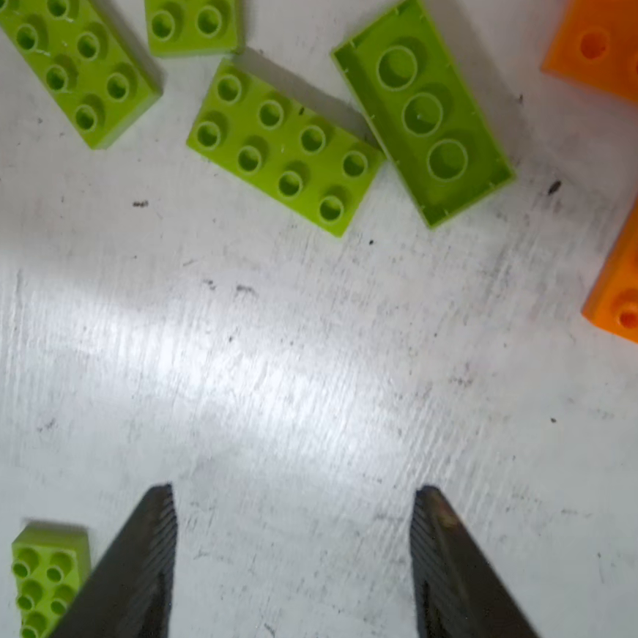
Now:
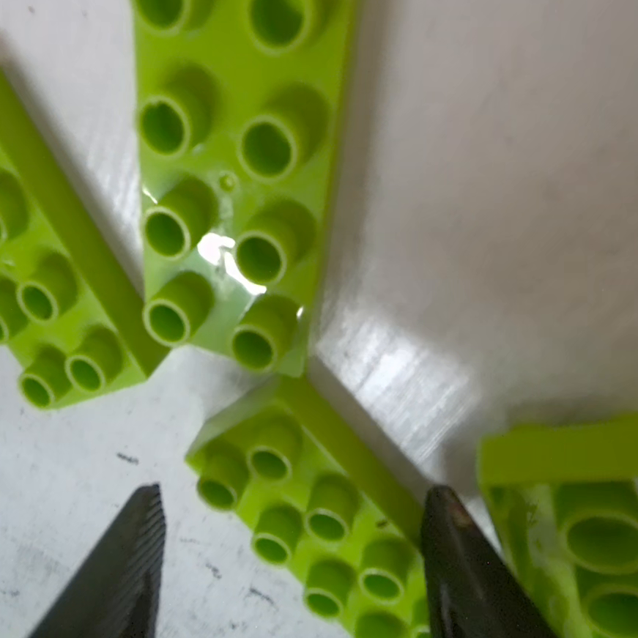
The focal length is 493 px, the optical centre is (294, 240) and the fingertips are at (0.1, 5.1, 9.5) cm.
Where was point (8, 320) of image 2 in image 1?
[68, 69]
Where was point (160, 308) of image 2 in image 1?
[156, 25]
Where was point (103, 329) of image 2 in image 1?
[125, 64]
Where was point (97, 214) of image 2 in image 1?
[113, 12]
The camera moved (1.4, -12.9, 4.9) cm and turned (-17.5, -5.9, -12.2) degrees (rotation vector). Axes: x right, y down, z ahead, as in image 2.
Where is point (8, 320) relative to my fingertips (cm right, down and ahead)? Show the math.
Same point in image 1: (68, 69)
Lens distortion: small
With the camera's turn undone = (68, 69) rotated by (17.5, 5.9, 12.2) degrees = (155, -162)
Shift in y = -162 − 320 = -482 px
Pixels from centre = -162 − 240 = -402 px
Depth = (focal length × move down − pixels from centre × move ahead) ÷ shift = (493 × (-12.9) − (-402) × 4.9) ÷ (-482) = (-6359.7 − (-1969.8)) ÷ (-482) = -4389.9 ÷ (-482) = 9.1 cm
Right of the camera = (x − centre x) × depth ÷ focal length = (8 − 294) × 9.1 ÷ 493 = -5.3 cm
Down from the camera = (y − centre y) × depth ÷ focal length = (320 − 240) × 9.1 ÷ 493 = 1.5 cm
From the fingertips = (right, down, depth) − fingertips = (-5.3, 1.5, 9.1) − (0.1, 5.1, 9.5) = (-5.4, -3.6, -0.4) cm
Would the fingertips close on that exact spot? no
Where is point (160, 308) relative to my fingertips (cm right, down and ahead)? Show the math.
Same point in image 1: (156, 25)
Lens distortion: small
With the camera's turn undone = (156, 25) rotated by (17.5, 5.9, 12.2) degrees = (261, -207)
Shift in y = -207 − 308 = -515 px
Pixels from centre = -207 − 240 = -447 px
Depth = (focal length × move down − pixels from centre × move ahead) ÷ shift = (493 × (-12.9) − (-447) × 4.9) ÷ (-515) = (-6359.7 − (-2190.3)) ÷ (-515) = -4169.4 ÷ (-515) = 8.1 cm
Right of the camera = (x − centre x) × depth ÷ focal length = (160 − 294) × 8.1 ÷ 493 = -2.2 cm
Down from the camera = (y − centre y) × depth ÷ focal length = (308 − 240) × 8.1 ÷ 493 = 1.1 cm
From the fingertips = (right, down, depth) − fingertips = (-2.2, 1.1, 8.1) − (0.1, 5.1, 9.5) = (-2.3, -4.0, -1.4) cm
Would the fingertips close on that exact spot? no
